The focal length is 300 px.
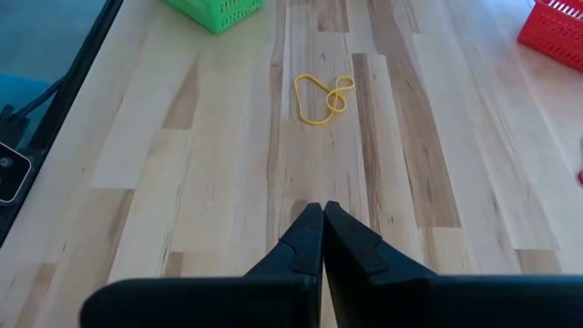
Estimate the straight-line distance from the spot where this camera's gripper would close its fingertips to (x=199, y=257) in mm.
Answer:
179

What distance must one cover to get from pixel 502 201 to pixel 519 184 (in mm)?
32

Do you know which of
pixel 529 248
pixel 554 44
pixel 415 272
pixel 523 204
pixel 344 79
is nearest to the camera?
pixel 415 272

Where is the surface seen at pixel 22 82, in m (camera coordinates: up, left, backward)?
(0.092, 0.307, -0.327)

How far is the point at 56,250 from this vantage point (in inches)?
9.64

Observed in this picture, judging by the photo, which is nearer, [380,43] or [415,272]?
[415,272]

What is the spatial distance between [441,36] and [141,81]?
39.7 centimetres

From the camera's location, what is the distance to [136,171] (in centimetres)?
28.4

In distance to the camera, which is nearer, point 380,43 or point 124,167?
point 124,167

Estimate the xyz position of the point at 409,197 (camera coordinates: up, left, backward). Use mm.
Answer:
(-32, -110, -288)

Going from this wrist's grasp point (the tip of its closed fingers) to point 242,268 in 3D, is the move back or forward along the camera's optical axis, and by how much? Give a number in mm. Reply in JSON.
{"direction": "forward", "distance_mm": 138}

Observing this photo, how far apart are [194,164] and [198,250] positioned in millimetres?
85

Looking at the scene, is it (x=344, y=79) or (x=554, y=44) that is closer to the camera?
(x=344, y=79)

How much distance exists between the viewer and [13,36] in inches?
14.27

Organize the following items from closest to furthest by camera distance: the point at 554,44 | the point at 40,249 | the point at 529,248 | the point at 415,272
the point at 415,272, the point at 40,249, the point at 529,248, the point at 554,44

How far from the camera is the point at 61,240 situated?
0.249 m

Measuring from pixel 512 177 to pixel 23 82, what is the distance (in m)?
0.542

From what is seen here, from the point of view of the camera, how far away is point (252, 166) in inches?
11.60

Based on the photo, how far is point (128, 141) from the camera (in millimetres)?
300

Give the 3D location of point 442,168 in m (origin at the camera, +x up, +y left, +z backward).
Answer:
(-0.004, -0.151, -0.306)

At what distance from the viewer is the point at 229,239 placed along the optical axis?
0.847 feet

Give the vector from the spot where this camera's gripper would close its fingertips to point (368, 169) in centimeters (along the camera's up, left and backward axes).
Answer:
(1.3, -6.2, -19.1)

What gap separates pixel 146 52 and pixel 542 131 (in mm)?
481

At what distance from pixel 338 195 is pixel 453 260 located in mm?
116

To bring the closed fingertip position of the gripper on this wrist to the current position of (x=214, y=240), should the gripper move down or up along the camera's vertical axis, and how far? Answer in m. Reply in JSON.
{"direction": "down", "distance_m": 0.048}

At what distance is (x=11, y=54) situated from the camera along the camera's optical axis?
1.141 feet

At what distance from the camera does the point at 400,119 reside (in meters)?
0.334
